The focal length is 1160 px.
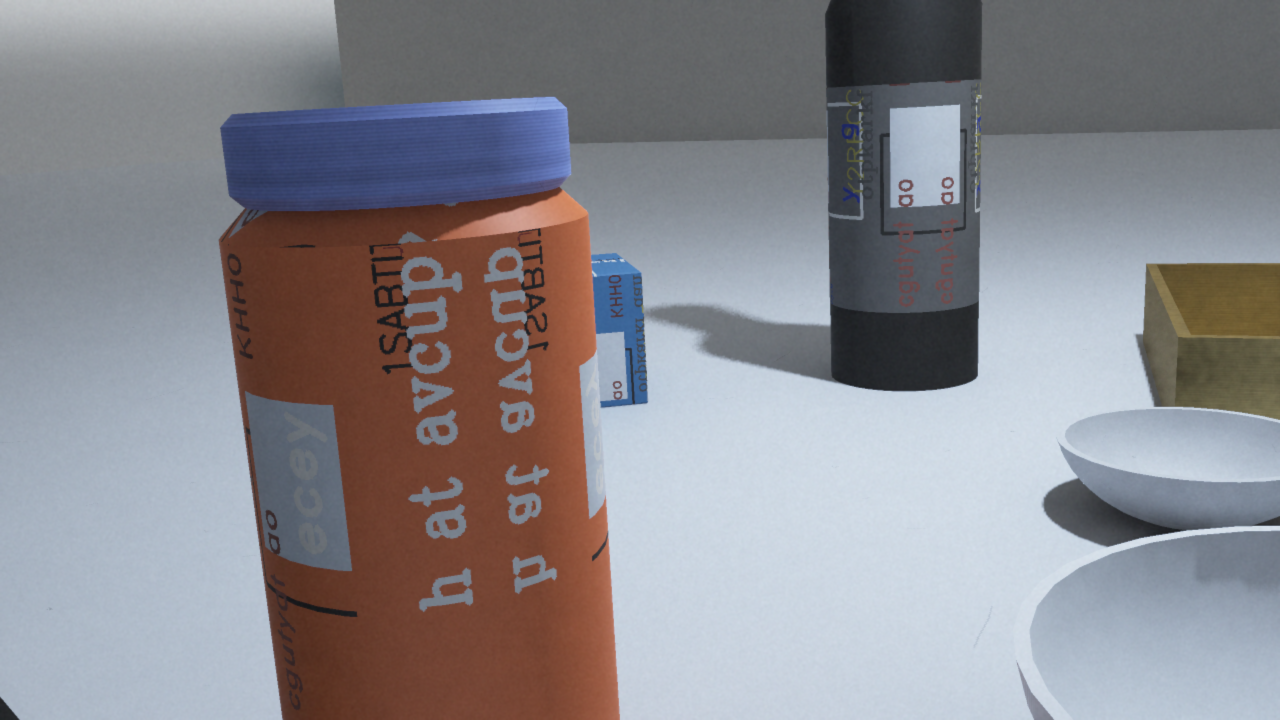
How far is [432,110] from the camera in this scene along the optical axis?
0.564 ft

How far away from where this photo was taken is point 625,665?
0.315m

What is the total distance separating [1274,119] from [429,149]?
3.043 metres

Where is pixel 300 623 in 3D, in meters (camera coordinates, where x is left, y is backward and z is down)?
(0.056, -0.191, 0.043)

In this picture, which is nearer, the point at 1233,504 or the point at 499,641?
the point at 499,641

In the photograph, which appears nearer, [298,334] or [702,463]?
[298,334]

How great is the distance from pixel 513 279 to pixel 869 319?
1.384ft

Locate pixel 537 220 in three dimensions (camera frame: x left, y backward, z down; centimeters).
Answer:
(1.6, -18.3, -2.2)

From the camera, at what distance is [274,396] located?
182 mm

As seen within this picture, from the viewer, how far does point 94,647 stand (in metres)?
0.343

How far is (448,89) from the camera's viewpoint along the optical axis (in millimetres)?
4786

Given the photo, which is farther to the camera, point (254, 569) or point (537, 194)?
point (254, 569)

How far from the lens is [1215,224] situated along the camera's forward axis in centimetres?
113.5

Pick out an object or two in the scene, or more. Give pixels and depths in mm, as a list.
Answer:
- jar (422, 410): 177 mm

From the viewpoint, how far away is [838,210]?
0.584 m

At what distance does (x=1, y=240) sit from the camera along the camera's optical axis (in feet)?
5.474

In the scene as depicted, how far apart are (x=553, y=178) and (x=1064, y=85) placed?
3.170 meters

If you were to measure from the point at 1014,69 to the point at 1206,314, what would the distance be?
2714mm
